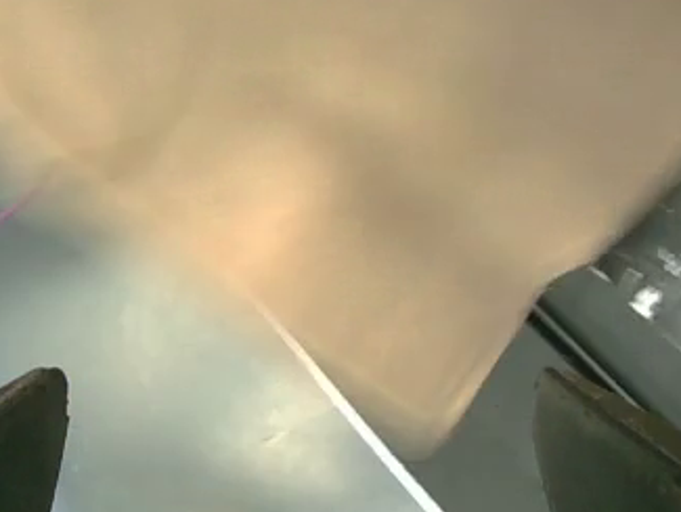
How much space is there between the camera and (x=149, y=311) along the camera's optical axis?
1.919ft

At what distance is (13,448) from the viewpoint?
0.121 meters

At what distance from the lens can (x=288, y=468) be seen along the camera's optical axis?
1.737 feet

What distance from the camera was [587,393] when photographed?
12.8 centimetres

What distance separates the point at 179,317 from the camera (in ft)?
1.864

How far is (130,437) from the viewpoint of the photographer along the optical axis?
619mm

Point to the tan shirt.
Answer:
(256, 40)

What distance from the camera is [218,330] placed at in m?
0.548

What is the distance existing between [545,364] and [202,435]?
0.861ft

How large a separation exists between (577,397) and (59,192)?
0.563 metres

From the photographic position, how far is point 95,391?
63.5 cm

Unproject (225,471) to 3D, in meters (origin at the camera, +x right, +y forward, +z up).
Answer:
(-0.080, 0.563, -0.149)

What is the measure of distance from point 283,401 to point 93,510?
0.809 ft

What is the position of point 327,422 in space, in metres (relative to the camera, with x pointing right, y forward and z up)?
(-0.008, 0.506, -0.103)
